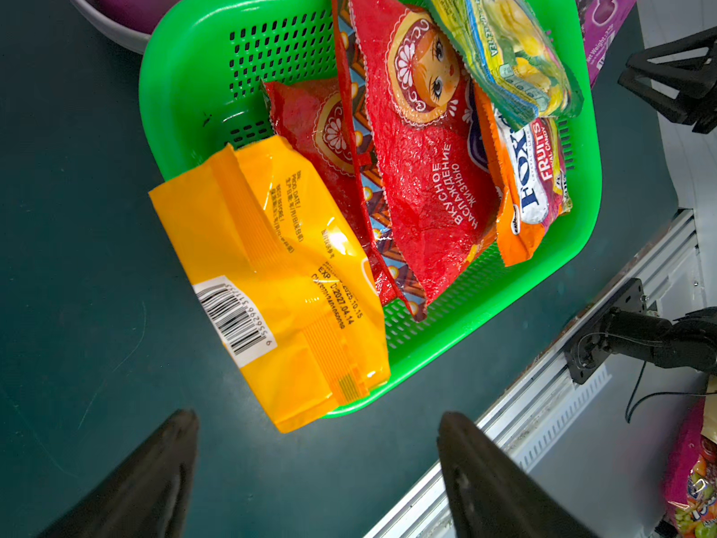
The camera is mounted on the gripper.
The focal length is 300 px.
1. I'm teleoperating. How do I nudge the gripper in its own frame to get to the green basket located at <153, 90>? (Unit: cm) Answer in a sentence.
Move 8.8 centimetres to the left, 9.0 centimetres up and 11.9 centimetres forward.
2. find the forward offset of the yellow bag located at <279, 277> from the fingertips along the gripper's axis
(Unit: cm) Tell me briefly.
Still 5.5 centimetres.
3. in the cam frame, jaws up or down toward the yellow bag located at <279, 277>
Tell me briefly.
I'd say up.
